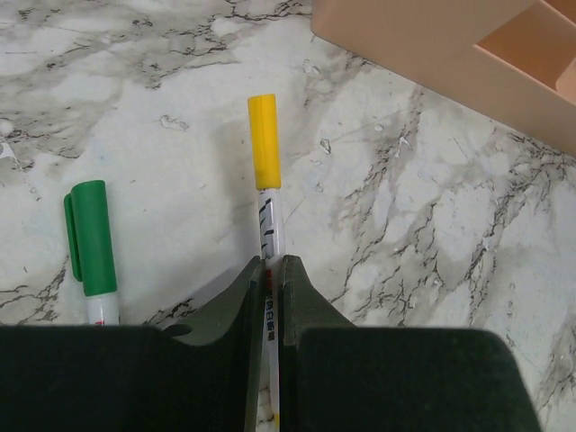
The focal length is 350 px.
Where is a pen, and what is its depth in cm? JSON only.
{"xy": [85, 202], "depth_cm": 12.7}
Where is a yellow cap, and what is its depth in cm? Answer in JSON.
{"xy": [261, 105], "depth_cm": 13.0}
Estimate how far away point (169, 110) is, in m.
0.156
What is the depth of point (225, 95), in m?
0.170
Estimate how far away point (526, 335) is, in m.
0.238
